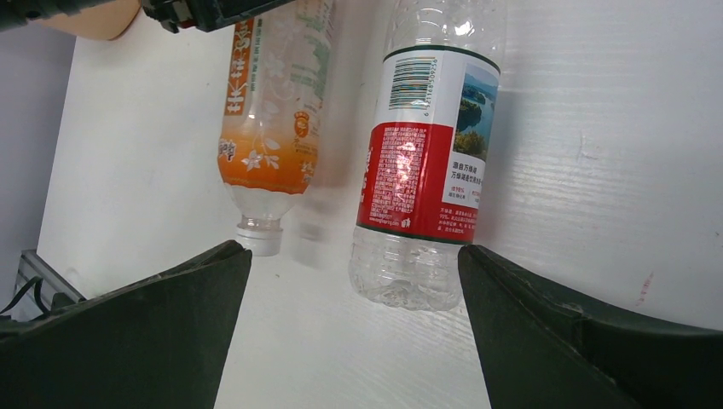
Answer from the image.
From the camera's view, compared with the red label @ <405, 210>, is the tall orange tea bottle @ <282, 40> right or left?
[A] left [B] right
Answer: A
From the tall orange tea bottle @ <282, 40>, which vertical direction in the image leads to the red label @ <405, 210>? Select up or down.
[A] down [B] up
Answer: A
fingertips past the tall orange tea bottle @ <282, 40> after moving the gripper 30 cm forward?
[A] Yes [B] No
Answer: A
